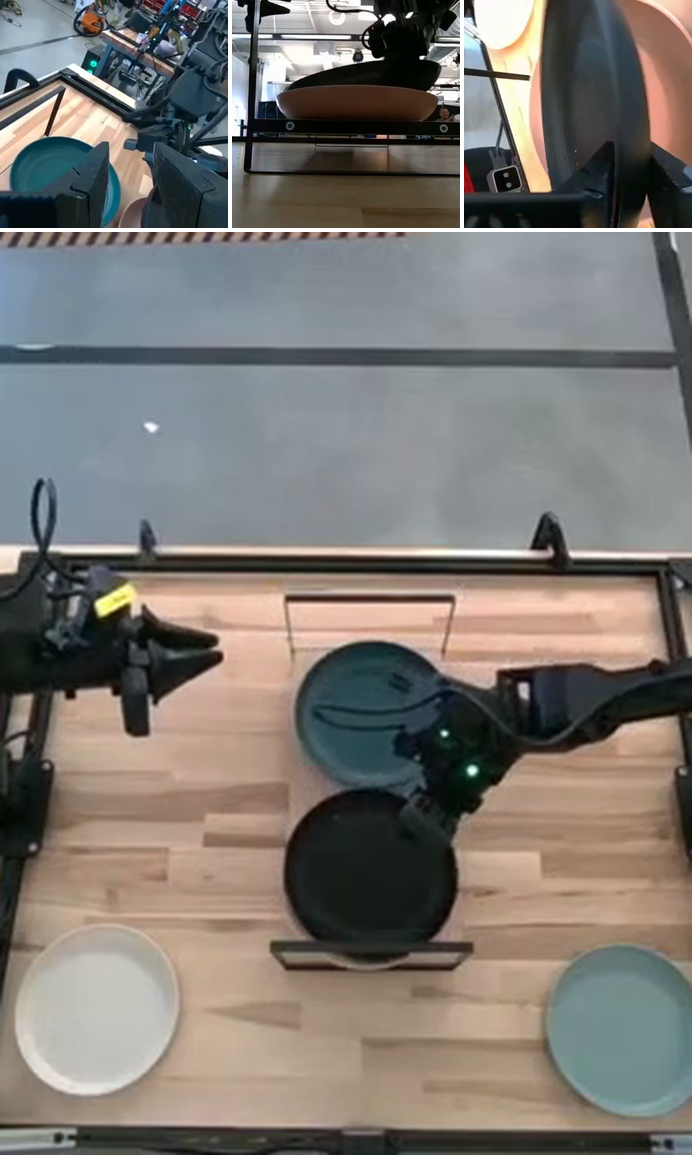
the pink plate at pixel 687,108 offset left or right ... 5 cm to the right
